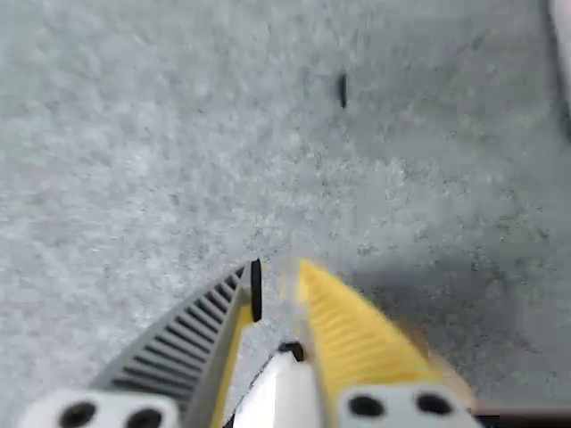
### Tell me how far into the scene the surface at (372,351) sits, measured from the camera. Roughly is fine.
9 cm

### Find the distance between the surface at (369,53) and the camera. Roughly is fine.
16 cm

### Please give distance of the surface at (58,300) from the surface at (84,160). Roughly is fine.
8 cm

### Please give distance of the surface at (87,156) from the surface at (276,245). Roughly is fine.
9 cm

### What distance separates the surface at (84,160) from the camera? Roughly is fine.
18 cm

